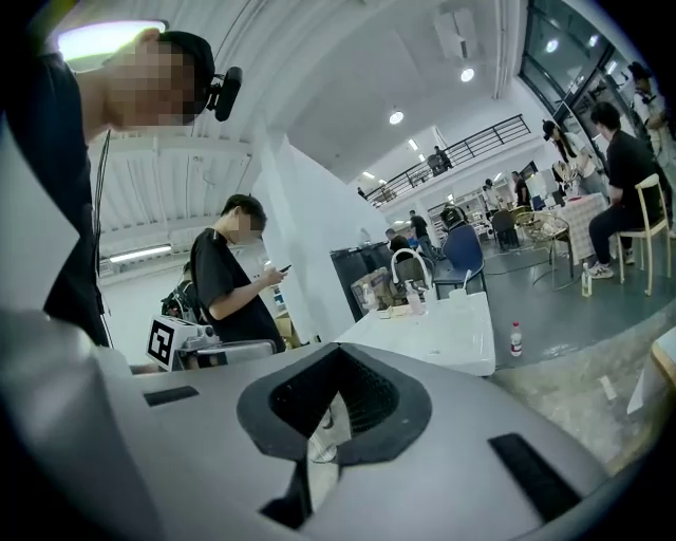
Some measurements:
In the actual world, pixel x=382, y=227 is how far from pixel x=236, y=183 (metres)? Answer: 3.836 m or so.
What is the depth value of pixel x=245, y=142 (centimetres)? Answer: Somewhere near 141.9 cm.
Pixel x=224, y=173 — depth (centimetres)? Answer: Approximately 173.3 cm.
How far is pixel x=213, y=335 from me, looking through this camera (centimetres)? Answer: 22.2 cm, roughly.
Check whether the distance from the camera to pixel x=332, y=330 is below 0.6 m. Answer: Nope
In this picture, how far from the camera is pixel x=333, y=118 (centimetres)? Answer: It's about 417.1 cm away.
